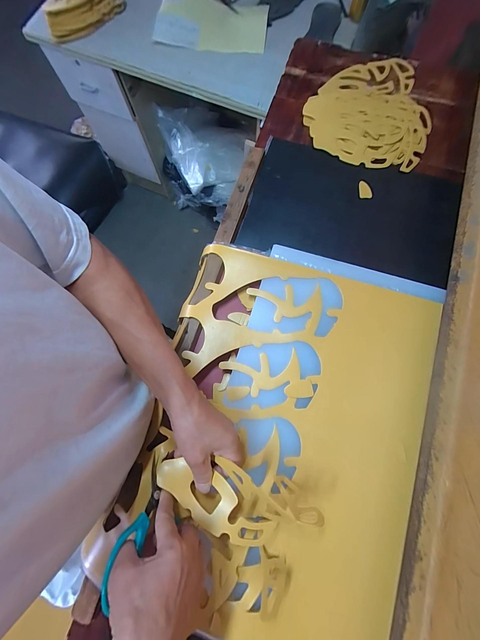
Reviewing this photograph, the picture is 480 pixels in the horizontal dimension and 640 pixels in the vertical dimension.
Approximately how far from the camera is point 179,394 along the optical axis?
1.065 ft

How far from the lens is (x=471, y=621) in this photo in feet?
0.903

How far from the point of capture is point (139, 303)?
0.337m

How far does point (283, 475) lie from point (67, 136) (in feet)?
6.380

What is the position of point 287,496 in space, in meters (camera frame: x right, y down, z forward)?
(0.069, 0.258, 0.389)

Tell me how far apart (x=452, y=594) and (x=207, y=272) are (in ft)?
1.799

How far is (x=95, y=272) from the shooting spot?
30.9cm

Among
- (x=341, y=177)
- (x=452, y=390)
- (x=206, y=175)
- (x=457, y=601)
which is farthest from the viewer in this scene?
(x=206, y=175)

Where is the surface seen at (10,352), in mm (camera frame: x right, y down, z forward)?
(-171, 24, 198)

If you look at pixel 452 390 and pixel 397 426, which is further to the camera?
pixel 397 426

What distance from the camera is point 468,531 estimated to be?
0.305m

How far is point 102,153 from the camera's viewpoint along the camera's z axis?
1.423 meters

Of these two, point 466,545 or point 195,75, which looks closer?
point 466,545

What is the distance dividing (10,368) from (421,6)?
1162 mm

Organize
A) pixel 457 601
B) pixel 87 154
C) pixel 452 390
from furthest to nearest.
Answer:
pixel 87 154 → pixel 452 390 → pixel 457 601

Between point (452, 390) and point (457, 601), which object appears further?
point (452, 390)

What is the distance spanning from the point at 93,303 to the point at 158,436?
0.741 ft

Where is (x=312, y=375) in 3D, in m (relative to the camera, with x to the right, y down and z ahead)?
(0.120, 0.092, 0.440)

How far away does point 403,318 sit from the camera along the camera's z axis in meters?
0.454

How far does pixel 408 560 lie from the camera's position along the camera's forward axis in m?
0.345

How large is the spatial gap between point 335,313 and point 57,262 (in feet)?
1.330

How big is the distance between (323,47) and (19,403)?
2.884ft

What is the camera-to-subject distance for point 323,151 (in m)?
0.578
